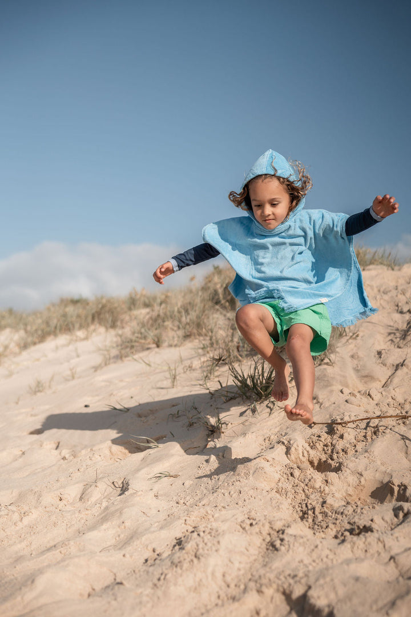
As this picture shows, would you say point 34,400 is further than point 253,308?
Yes

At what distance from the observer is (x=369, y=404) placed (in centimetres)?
268

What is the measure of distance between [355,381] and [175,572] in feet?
6.35

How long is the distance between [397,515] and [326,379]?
1401mm

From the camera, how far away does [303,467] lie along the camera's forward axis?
86.2 inches

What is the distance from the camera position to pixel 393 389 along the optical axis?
9.23 ft

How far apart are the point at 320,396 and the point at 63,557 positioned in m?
1.77

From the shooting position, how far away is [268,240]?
9.02 feet

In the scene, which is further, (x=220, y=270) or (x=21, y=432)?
(x=220, y=270)

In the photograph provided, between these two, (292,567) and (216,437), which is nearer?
(292,567)

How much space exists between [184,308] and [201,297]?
27 cm

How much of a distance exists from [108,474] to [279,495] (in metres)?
1.09

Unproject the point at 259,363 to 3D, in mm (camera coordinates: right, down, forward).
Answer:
(447, 457, 3666)

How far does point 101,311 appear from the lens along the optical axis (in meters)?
6.77

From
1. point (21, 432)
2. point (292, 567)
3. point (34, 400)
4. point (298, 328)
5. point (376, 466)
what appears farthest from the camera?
point (34, 400)

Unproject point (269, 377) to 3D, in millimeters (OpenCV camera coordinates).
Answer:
(435, 471, 3023)

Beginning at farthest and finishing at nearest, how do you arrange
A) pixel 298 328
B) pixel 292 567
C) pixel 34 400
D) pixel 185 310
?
1. pixel 185 310
2. pixel 34 400
3. pixel 298 328
4. pixel 292 567

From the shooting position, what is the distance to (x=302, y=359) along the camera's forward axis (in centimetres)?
233

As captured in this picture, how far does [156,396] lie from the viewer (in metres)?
3.71

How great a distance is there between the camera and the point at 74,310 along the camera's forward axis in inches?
283

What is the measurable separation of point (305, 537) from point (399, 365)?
1814mm

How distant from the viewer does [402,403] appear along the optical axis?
2.65 metres

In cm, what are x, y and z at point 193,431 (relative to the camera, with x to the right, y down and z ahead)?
(-8, 81, 292)
